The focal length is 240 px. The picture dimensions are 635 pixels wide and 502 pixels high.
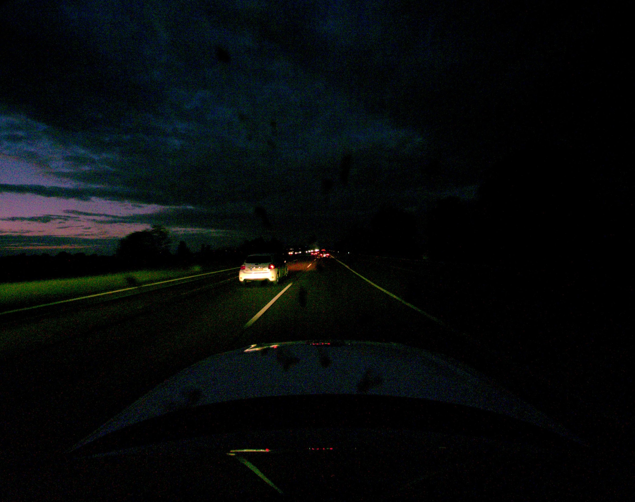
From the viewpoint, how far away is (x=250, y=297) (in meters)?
8.02

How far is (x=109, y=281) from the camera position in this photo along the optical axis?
35.2 ft

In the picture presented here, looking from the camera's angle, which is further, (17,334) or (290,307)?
(290,307)

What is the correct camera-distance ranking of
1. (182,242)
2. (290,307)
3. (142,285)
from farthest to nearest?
1. (182,242)
2. (142,285)
3. (290,307)

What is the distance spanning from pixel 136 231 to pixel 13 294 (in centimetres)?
4355

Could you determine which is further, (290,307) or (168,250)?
(168,250)

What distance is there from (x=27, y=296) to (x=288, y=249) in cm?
6958

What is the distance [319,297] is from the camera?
787 centimetres

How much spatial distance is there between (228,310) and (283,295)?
92.3 inches

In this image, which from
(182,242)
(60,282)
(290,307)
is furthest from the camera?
(182,242)

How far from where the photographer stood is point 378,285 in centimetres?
1033

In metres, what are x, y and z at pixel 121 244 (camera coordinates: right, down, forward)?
(-35.29, -0.80, 41.86)

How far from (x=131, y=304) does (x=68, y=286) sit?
5871 mm

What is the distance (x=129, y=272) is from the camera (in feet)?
39.2

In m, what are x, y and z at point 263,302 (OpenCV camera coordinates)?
(-1.76, 1.57, 7.17)

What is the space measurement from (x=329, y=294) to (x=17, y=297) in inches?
385

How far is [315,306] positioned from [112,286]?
10.2 meters

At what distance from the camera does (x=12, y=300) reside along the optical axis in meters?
7.24

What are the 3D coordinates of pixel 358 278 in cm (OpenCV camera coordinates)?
(198, 155, 1309)

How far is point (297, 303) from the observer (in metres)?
6.96

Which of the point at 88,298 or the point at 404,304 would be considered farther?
the point at 88,298

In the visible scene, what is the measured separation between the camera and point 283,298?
769cm

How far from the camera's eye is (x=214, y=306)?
22.1 feet
